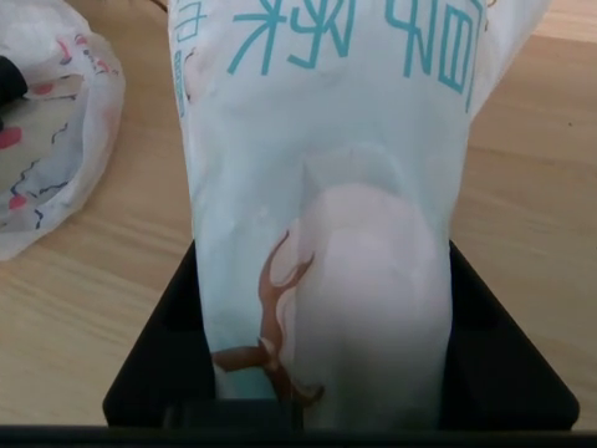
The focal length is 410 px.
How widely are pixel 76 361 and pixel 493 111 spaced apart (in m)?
0.281

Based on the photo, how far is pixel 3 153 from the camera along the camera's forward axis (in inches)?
9.84

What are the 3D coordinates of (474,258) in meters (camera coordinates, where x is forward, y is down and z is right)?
(0.206, 0.017, 0.088)

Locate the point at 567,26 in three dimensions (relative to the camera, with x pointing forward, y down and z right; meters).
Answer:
(0.362, -0.173, 0.236)

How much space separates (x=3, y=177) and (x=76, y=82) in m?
0.102

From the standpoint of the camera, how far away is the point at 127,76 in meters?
0.305

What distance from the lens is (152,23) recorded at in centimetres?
37.7

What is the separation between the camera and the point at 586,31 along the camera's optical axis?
35.8cm

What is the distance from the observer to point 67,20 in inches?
12.28

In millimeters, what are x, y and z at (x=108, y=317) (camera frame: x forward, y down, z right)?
(165, 39, -78)

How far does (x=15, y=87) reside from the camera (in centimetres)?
28.2

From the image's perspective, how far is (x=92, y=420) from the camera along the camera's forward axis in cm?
13.9

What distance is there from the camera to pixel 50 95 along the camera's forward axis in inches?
11.48

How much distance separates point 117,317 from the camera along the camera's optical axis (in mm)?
165
